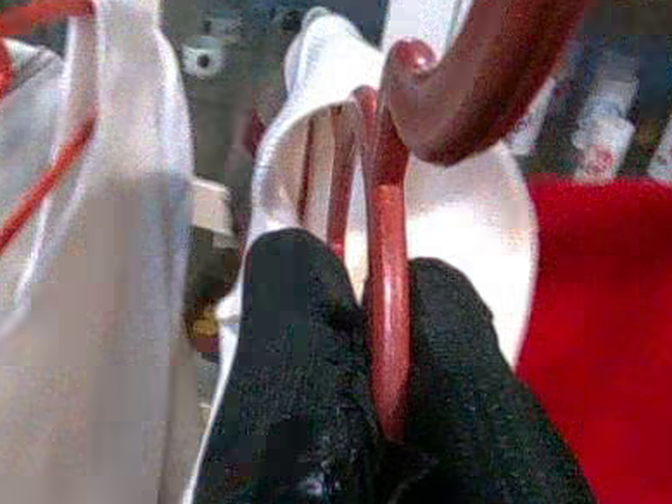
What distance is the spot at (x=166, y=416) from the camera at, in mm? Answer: Roughly 384 mm from the viewpoint.
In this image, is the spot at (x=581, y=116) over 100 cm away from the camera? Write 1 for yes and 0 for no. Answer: 0
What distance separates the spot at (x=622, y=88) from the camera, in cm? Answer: Its depth is about 68.0 cm.
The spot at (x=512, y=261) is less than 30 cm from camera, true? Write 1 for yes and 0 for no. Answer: 1
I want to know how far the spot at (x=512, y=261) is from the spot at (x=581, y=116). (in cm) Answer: Somewhere around 62.3 cm.
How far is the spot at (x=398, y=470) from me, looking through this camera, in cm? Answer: Maybe 6.6 cm.
